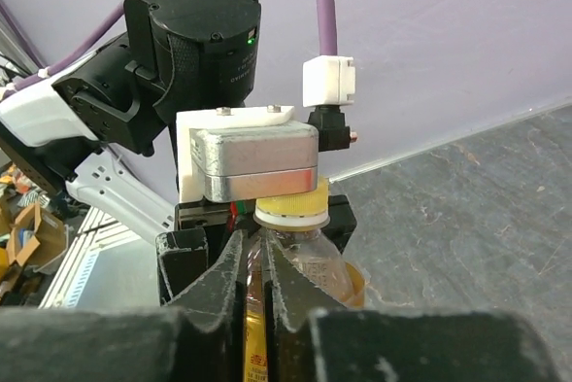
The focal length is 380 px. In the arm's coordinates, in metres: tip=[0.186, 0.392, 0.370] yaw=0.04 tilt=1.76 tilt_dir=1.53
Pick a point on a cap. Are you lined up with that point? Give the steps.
Cap: pixel (298, 210)
Spot straight below the gripper: (254, 239)
Offset right in the picture ≈ 0.020 m
Offset up in the picture ≈ 0.004 m
Picture right, in the arm's axes = (cos(yaw), sin(yaw)) = (cos(0.04), sin(0.04)) = (0.999, 0.040)
Picture up, in the arm's axes = (-sin(yaw), cos(yaw)) = (-0.040, 0.999)
Move = offset right × picture right + offset up × picture up = 0.020 × (0.999, 0.040) + 0.004 × (-0.040, 0.999) = (0.020, 0.005) m
Target = tip + move = (0.186, 0.392) + (0.020, 0.005) = (0.206, 0.397) m
Length of the move = √(0.020² + 0.005²) = 0.021 m
Lined up (within 0.02 m)? 0.021 ≥ 0.02, so no
